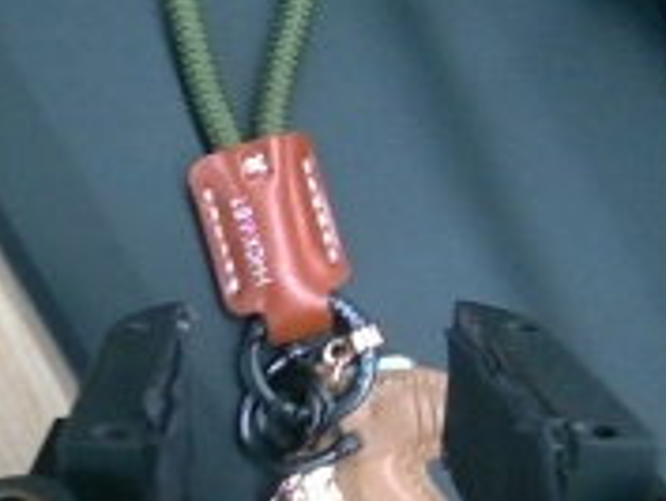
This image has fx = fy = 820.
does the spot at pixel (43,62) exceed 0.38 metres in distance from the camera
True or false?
false
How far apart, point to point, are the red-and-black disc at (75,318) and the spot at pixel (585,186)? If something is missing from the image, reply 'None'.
None
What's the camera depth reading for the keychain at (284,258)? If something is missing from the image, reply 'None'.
0.164 metres
